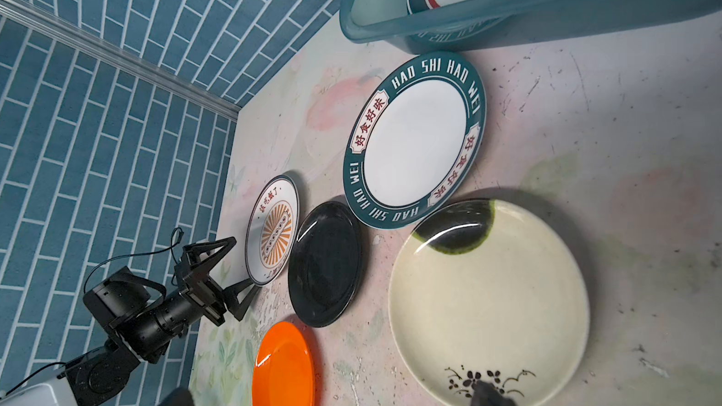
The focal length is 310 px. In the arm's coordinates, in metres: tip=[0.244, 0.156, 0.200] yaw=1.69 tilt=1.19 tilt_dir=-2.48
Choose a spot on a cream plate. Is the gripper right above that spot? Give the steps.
Cream plate: pixel (488, 295)
Where the gripper would land: (543, 389)
Offset right in the image ≈ -0.025 m
Offset up in the image ≈ 0.061 m
Image right, in the arm's axes = (cos(yaw), sin(yaw)) = (cos(1.69), sin(1.69)) = (-0.119, 0.993)
Image up, in the arm's axes = (-sin(yaw), cos(yaw)) = (-0.993, -0.119)
Move = offset right × image right + offset up × image up = -0.025 × (-0.119, 0.993) + 0.061 × (-0.993, -0.119) = (-0.058, -0.032) m
Goal = tip + move = (0.244, 0.156) + (-0.058, -0.032) = (0.186, 0.124) m
Length of the move = √((-0.058)² + (-0.032)²) = 0.066 m
Lined up (within 0.02 m)? 0.066 ≥ 0.02, so no
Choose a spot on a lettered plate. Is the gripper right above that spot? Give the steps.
Lettered plate: pixel (418, 131)
Where the gripper would land: (543, 389)
Offset right in the image ≈ -0.059 m
Offset up in the image ≈ 0.238 m
Image right, in the arm's axes = (cos(yaw), sin(yaw)) = (cos(1.69), sin(1.69)) = (-0.119, 0.993)
Image up, in the arm's axes = (-sin(yaw), cos(yaw)) = (-0.993, -0.119)
Move = offset right × image right + offset up × image up = -0.059 × (-0.119, 0.993) + 0.238 × (-0.993, -0.119) = (-0.229, -0.087) m
Goal = tip + move = (0.244, 0.156) + (-0.229, -0.087) = (0.015, 0.069) m
Length of the move = √((-0.229)² + (-0.087)²) = 0.245 m
Lined up (within 0.02 m)? 0.245 ≥ 0.02, so no
